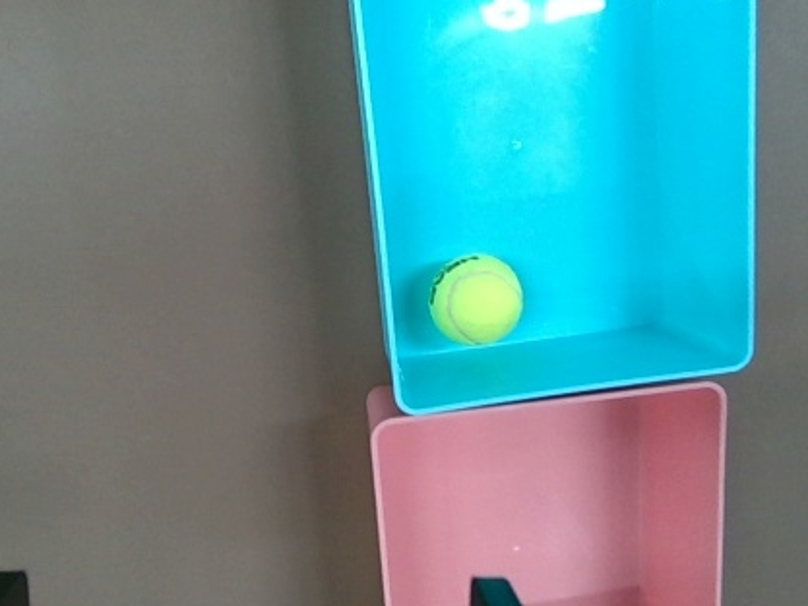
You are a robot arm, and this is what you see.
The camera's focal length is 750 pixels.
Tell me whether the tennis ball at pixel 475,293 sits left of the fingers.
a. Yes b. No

b.

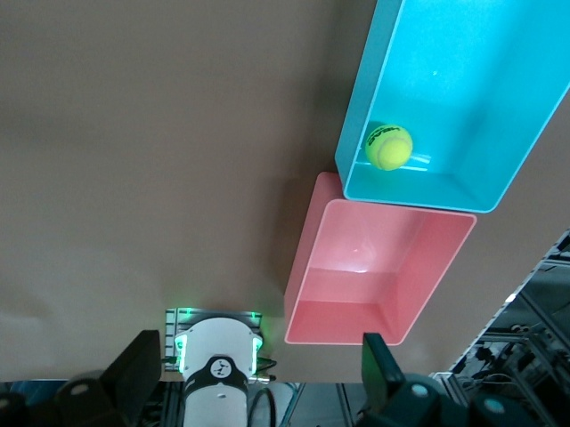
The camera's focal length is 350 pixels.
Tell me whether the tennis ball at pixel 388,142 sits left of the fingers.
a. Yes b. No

b.

